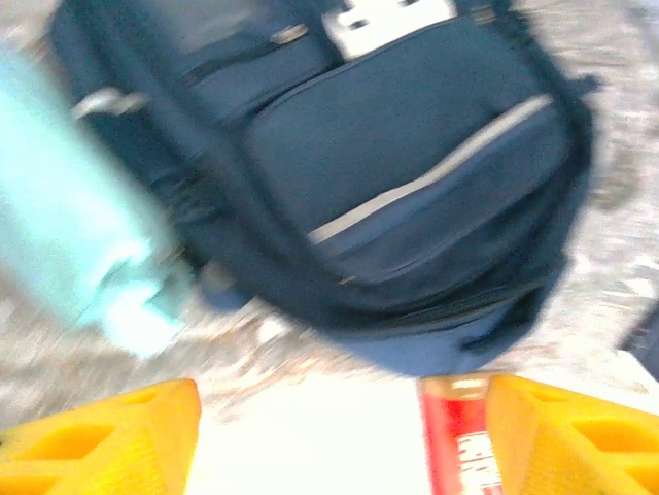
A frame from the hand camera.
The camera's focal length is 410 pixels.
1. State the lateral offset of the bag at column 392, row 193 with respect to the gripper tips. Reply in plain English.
Laterally, the bag at column 392, row 193 lies away from the gripper tips by 0.037 m right.
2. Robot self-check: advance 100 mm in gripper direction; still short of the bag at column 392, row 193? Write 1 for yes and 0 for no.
1
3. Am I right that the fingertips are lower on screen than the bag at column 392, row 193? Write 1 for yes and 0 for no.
1.
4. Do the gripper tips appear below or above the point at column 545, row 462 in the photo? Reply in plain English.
In the photo, the gripper tips are above the point at column 545, row 462.
